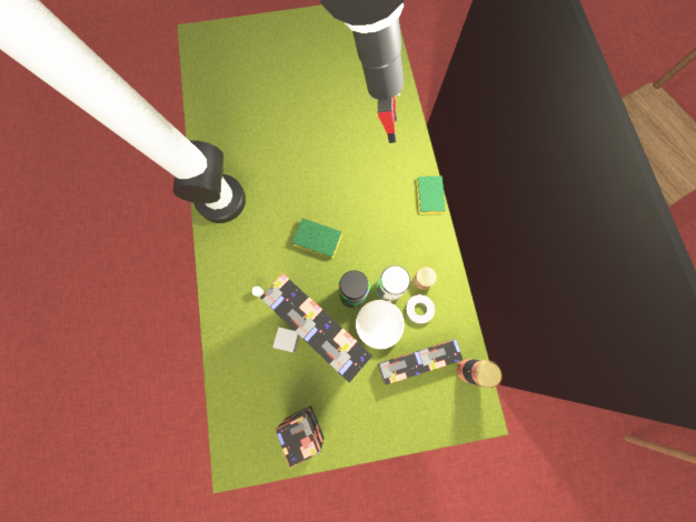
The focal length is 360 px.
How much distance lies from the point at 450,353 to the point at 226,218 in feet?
2.078

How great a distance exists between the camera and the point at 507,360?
4.600 feet

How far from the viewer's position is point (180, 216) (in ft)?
5.799

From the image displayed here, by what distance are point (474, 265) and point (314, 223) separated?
930mm

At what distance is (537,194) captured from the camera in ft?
3.367

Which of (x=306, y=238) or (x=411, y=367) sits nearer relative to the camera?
(x=411, y=367)

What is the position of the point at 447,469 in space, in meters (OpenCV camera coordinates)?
(0.418, 0.877, 1.508)

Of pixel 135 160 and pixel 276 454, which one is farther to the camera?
pixel 135 160

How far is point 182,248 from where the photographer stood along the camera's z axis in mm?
1728

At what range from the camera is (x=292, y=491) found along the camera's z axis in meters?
1.482

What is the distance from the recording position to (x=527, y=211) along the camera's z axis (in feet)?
3.577

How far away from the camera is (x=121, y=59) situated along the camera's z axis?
198.8cm

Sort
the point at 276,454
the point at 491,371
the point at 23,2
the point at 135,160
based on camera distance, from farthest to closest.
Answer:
the point at 135,160 > the point at 276,454 > the point at 491,371 > the point at 23,2

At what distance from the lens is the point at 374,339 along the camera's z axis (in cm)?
84.9

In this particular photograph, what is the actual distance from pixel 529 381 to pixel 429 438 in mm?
641

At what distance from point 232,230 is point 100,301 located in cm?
116.8

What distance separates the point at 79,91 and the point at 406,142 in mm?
734

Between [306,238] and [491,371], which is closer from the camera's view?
[491,371]

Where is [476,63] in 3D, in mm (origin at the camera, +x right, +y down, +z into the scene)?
(447, -688, 1241)

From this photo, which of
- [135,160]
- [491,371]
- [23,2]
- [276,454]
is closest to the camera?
[23,2]

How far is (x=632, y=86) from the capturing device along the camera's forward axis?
1.976m

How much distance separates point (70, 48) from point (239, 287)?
21.85 inches

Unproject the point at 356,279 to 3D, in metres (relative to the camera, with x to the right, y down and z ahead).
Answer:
(0.017, 0.038, 0.740)
